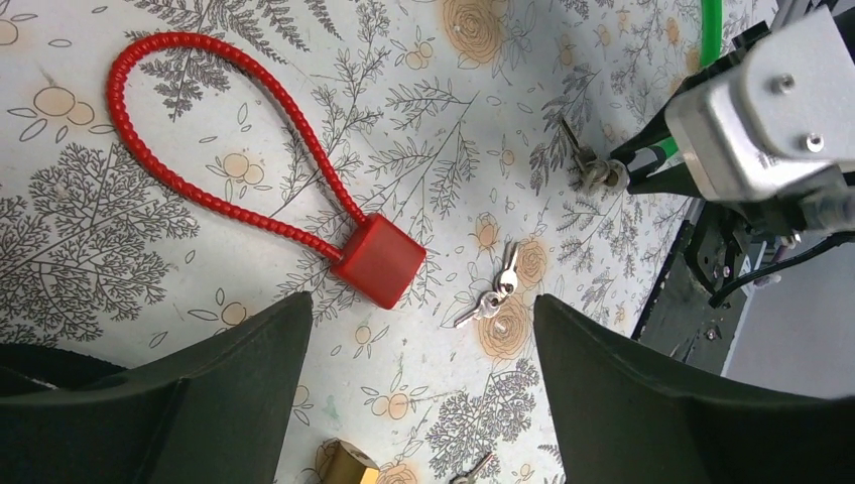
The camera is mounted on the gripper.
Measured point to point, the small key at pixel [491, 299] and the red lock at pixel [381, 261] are 3 in apart.
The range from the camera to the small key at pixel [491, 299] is 10 in.
